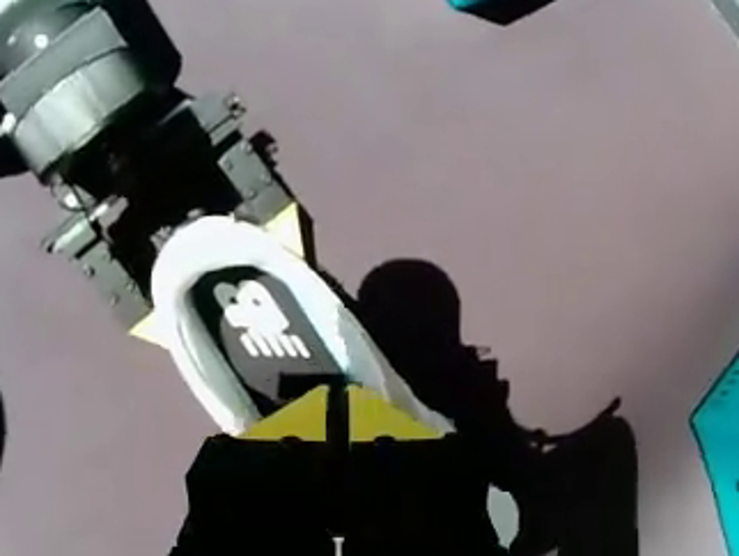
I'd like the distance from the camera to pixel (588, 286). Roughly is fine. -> ~35 cm
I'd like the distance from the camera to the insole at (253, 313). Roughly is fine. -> ~26 cm
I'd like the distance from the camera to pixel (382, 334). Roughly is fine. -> ~32 cm
